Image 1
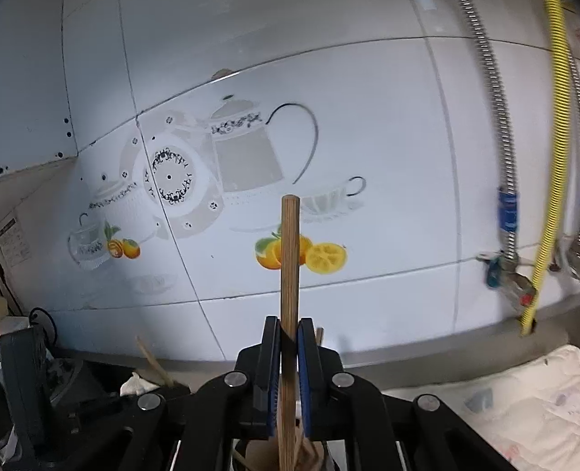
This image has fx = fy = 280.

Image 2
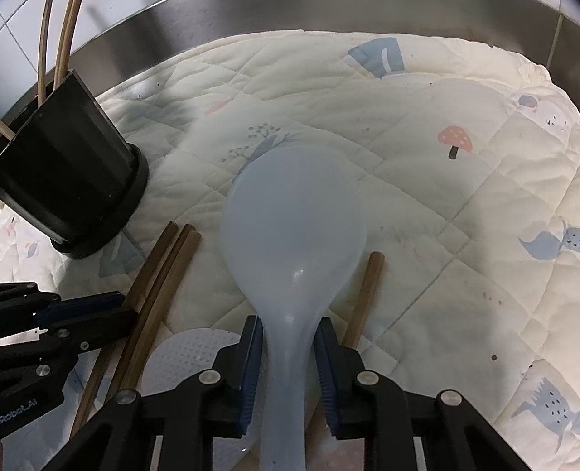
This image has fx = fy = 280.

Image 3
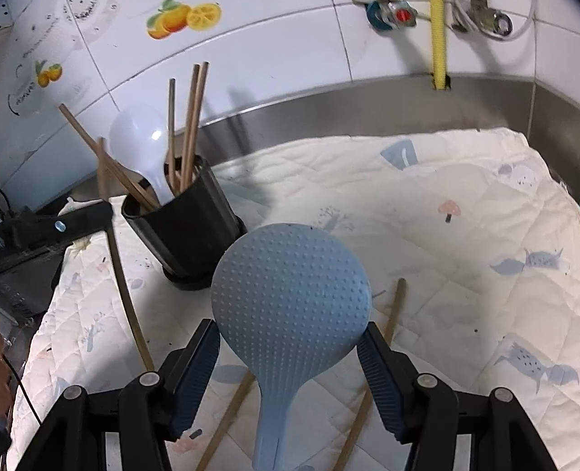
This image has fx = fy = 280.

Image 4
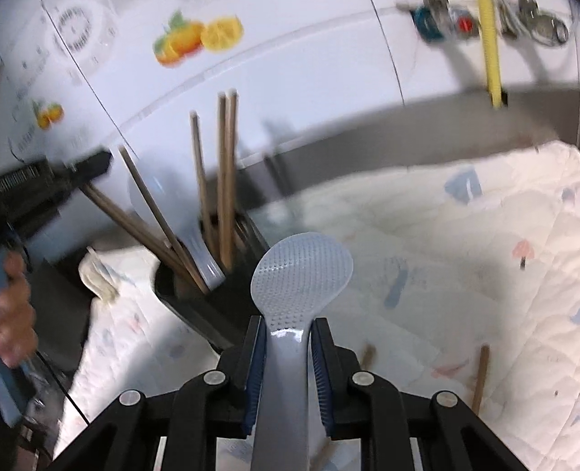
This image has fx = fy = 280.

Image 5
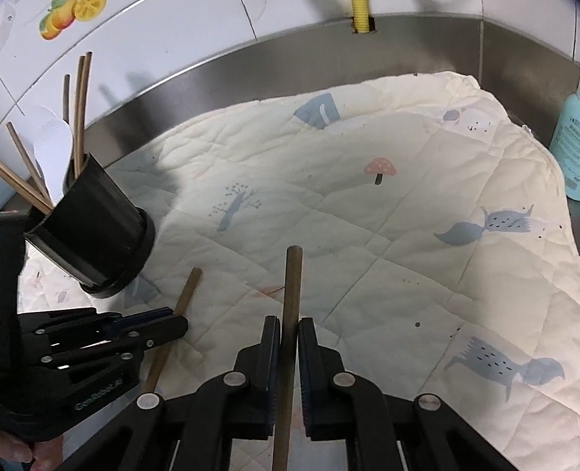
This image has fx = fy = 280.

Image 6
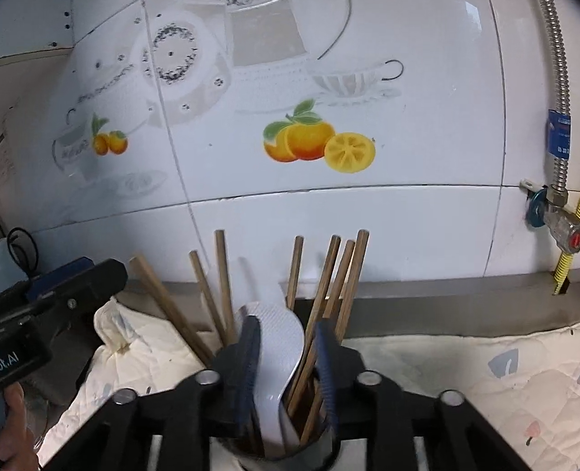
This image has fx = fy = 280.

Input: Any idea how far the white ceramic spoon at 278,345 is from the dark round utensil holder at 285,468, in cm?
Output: Roughly 10.4 centimeters in a straight line.
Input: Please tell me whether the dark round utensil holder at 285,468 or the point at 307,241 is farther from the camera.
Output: I'd go with the point at 307,241.
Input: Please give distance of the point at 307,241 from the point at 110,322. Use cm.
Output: About 33.4 centimeters.
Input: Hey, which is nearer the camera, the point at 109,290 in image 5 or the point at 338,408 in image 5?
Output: The point at 338,408 in image 5 sits closer.
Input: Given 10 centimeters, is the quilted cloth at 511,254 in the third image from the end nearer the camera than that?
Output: no
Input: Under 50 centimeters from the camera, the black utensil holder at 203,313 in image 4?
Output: yes
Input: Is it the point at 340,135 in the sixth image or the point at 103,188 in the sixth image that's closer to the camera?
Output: The point at 340,135 in the sixth image is in front.
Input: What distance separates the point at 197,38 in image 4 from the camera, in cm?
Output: I'd say 22.5 centimeters.
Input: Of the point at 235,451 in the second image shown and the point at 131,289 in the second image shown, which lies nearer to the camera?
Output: The point at 235,451 in the second image shown is the nearer one.
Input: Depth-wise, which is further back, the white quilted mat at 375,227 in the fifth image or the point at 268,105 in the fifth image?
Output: The point at 268,105 in the fifth image is the more distant one.
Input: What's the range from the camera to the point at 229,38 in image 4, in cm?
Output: 22.9 centimeters, roughly.
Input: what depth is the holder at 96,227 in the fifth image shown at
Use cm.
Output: Somewhere near 19.7 centimeters.
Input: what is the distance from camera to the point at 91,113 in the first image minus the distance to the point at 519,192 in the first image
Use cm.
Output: Something like 3.9 centimeters.
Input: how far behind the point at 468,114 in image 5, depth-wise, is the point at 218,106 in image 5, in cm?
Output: 5.9 centimeters more distance.
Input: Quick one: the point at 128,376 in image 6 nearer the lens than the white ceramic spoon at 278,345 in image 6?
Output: no
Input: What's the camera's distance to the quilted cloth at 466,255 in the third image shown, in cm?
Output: The depth is 22.6 centimeters.
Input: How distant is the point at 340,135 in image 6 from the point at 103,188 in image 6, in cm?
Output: Estimated: 30.1 centimeters.
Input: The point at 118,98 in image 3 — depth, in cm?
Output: The point at 118,98 in image 3 sits about 31.6 centimeters away.
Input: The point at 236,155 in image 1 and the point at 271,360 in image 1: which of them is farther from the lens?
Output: Looks like the point at 236,155 in image 1.
